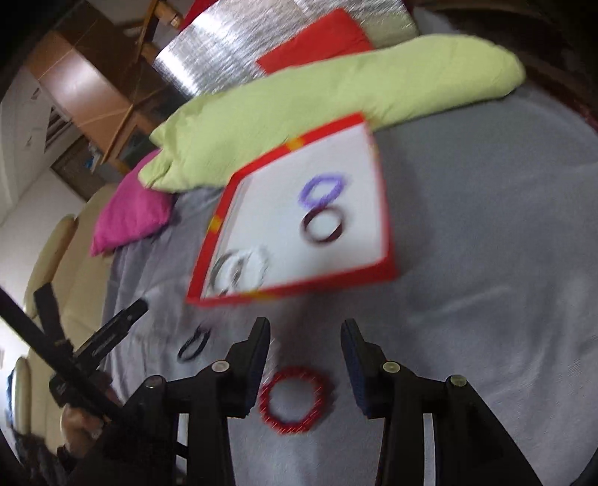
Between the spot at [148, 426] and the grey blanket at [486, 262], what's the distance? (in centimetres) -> 21.2 centimetres
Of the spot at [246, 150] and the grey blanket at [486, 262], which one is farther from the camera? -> The spot at [246, 150]
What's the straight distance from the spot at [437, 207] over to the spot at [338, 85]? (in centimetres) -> 25.0 centimetres
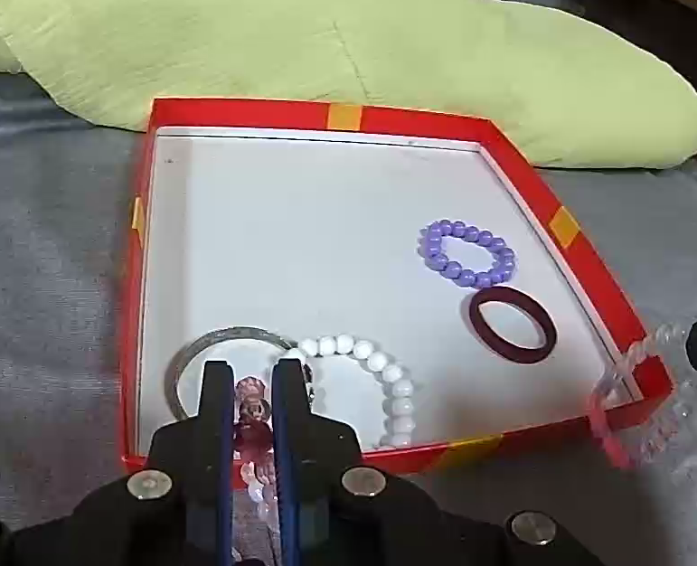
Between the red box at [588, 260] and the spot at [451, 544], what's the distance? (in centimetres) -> 29.2 centimetres
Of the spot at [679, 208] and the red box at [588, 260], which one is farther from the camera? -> The spot at [679, 208]
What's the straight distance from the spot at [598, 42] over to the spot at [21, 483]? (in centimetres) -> 58.4 centimetres
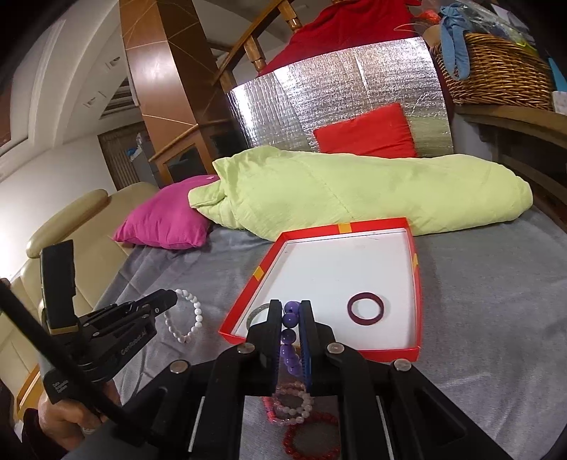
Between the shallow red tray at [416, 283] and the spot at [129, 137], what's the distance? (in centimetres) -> 536.1 centimetres
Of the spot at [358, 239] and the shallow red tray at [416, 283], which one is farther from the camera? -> The spot at [358, 239]
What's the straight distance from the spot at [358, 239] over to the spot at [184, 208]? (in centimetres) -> 51.9 centimetres
